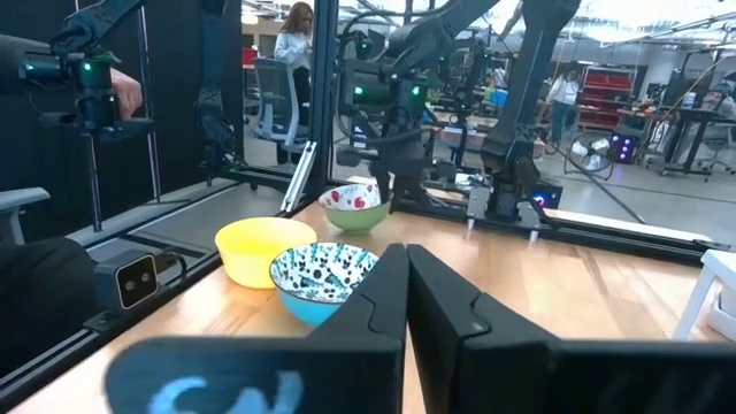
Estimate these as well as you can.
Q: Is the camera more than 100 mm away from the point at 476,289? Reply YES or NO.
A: NO
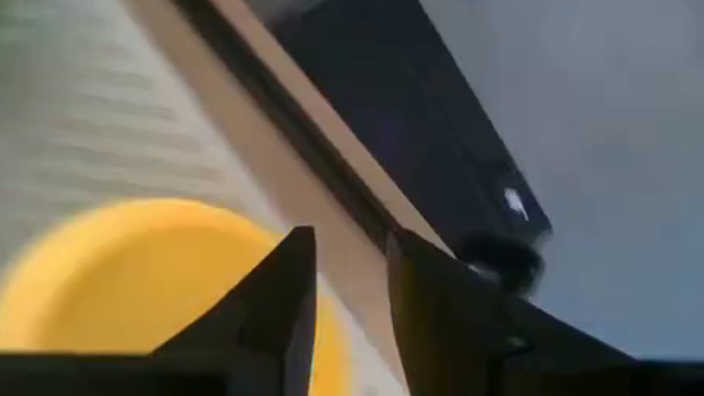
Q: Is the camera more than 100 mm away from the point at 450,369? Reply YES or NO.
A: NO
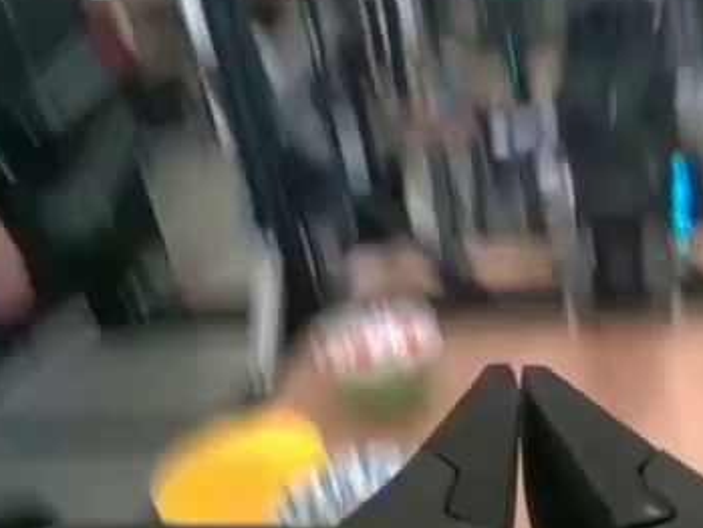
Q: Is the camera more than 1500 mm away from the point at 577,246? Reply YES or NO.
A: NO
